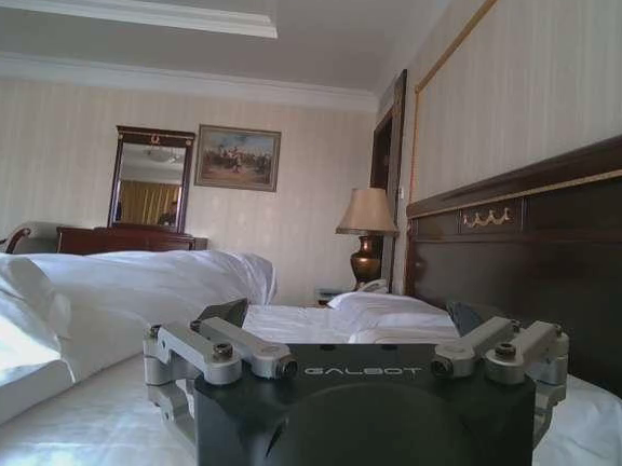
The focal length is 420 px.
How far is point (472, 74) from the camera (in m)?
1.795
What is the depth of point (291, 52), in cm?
341.0
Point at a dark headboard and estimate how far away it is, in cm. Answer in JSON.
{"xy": [571, 244], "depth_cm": 98.7}
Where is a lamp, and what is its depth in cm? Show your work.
Position in the image: (367, 218)
Edge pixels: (353, 189), (380, 271)
Apparent size = sqrt((380 - 353)^2 + (271 - 189)^2) = 86 px
Physical size: about 56.4 cm
Depth = focal length * physical size / apparent size = 420 * 56.4 / 86 = 275.4 cm
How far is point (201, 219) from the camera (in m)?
3.906
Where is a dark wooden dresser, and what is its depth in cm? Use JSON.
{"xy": [81, 242], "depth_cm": 339.9}
